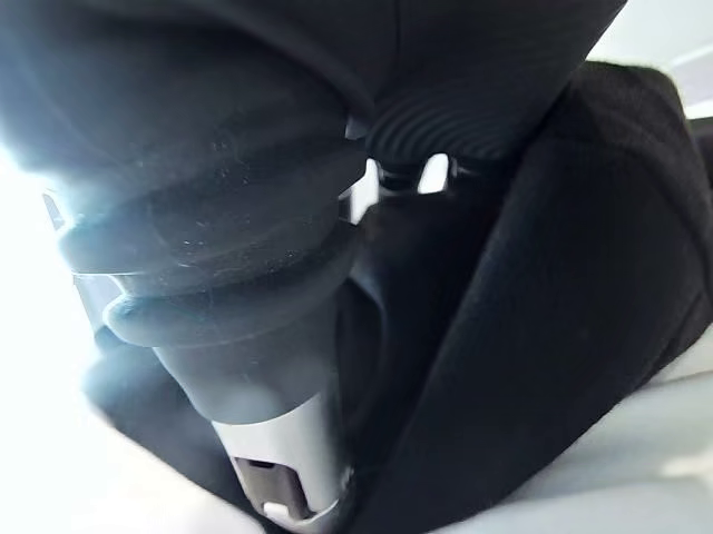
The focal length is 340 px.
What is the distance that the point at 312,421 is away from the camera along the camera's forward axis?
0.224 feet

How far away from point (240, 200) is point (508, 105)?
0.170 ft

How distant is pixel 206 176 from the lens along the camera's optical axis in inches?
1.87

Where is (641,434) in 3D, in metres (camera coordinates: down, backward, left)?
(0.036, -0.080, -0.069)

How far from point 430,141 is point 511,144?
0.018 meters

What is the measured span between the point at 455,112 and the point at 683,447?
0.089 m

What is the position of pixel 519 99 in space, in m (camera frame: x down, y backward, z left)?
(-0.033, -0.062, -0.031)

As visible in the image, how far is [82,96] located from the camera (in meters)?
0.039

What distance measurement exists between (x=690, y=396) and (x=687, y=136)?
0.206 feet

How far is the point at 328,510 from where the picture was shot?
0.270ft

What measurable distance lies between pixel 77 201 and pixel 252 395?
41 mm

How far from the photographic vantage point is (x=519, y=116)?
6.5cm

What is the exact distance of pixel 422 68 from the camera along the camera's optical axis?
0.178 feet

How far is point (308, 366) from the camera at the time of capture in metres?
0.062

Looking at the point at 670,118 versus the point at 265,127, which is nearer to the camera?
the point at 265,127

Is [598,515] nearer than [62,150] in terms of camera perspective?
No

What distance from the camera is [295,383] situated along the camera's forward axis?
6.2cm

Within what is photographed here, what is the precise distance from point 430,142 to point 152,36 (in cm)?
4.9

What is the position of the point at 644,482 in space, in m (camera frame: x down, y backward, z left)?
(0.044, -0.073, -0.064)

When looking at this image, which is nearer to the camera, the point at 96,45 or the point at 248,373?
the point at 96,45

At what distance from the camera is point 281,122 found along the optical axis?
4.7cm
